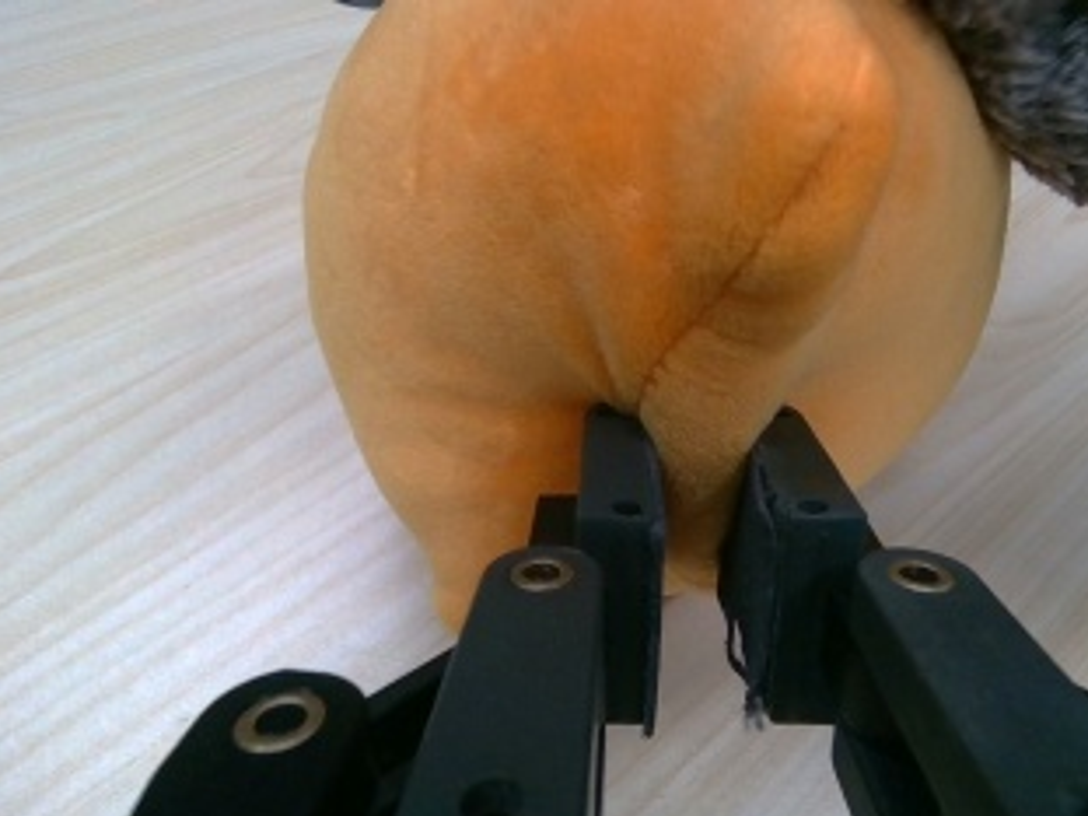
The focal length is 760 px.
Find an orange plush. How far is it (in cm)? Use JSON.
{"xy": [662, 197], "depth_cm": 6.9}
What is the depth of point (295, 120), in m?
0.251
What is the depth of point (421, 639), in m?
0.159
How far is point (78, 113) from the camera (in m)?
0.244
